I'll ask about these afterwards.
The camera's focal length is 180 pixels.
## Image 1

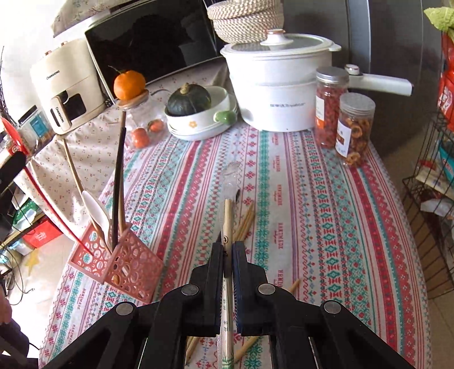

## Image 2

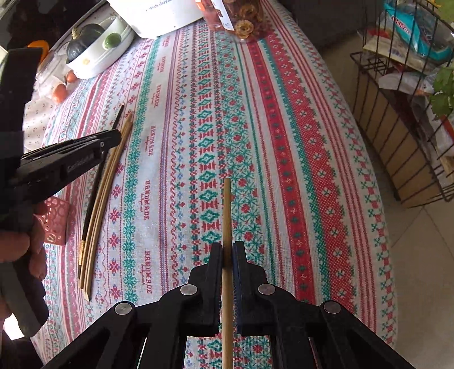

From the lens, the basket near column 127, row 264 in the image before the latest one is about 8.0in away.
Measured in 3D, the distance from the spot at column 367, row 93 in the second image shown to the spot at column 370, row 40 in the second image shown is 4.3in.
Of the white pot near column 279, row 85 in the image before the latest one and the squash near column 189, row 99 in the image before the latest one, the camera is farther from the squash.
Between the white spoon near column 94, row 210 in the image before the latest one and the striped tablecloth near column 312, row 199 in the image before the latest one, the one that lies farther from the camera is the striped tablecloth.
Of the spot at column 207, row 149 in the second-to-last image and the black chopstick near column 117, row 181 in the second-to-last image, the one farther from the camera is the spot at column 207, row 149 in the second-to-last image.
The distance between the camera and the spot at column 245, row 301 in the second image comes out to 2.9in.
